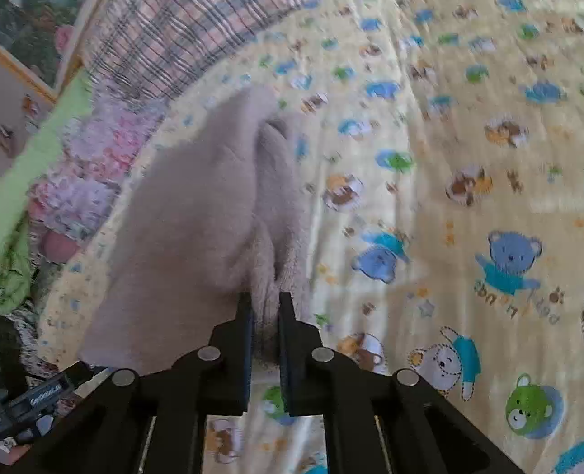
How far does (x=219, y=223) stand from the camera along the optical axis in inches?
6.27

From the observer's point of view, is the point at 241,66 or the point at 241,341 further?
the point at 241,66

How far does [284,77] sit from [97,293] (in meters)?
0.438

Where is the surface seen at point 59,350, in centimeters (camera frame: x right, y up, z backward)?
(-45.7, -23.6, -38.1)

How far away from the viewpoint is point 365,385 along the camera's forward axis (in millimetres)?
68

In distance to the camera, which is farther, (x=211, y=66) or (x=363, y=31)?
(x=211, y=66)

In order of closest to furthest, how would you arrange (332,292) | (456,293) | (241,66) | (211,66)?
(456,293)
(332,292)
(241,66)
(211,66)

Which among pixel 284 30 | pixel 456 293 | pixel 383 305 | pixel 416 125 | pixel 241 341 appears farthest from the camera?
pixel 284 30

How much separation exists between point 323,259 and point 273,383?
84mm

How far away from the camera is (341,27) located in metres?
0.295

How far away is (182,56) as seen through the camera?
1.624ft

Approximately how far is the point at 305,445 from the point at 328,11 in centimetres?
49.0

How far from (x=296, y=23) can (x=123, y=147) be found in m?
0.507

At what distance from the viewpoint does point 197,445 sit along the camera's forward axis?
48 millimetres

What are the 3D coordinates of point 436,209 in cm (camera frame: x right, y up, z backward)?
(8.8, 1.6, -15.3)

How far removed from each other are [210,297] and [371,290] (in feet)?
0.298

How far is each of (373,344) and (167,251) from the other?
144 mm

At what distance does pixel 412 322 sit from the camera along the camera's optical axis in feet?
0.419

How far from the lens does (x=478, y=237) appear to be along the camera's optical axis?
122 mm

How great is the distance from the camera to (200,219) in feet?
0.561

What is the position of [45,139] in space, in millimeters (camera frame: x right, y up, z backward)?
(-643, 258, -489)

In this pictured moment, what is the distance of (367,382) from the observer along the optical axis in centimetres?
7.4

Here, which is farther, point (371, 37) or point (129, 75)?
point (129, 75)
